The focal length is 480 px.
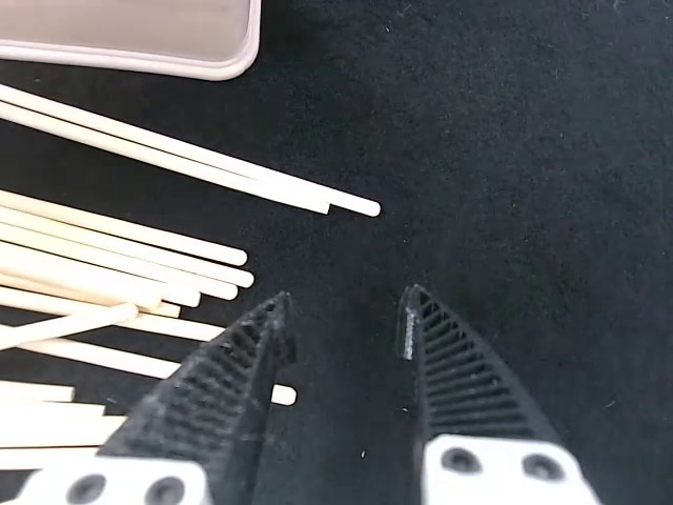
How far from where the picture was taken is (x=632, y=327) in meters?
0.191

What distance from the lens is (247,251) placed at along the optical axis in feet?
0.581

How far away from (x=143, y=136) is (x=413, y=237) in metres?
0.110

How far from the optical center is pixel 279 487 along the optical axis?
6.32 inches

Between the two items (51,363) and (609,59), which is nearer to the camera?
(51,363)

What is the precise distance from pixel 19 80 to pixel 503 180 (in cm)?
19.3

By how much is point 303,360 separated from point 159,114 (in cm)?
10.9

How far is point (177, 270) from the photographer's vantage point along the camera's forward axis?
17.2cm

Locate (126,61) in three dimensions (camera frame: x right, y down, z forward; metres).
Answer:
(-0.079, -0.071, 0.185)

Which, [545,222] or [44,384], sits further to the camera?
[545,222]

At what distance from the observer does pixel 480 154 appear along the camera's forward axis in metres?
0.200

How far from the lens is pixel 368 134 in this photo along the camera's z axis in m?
0.195

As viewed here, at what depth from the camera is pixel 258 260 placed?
177mm

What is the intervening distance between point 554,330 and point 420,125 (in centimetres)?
9.8

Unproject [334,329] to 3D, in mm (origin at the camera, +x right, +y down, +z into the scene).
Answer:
(2, 31, 175)

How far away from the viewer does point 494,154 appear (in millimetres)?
200

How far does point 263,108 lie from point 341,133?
0.107 feet

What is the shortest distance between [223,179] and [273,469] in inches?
4.13

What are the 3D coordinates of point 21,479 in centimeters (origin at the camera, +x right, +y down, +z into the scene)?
(-9.8, 7.4, 15.1)

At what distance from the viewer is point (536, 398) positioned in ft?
0.591

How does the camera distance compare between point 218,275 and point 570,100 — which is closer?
point 218,275
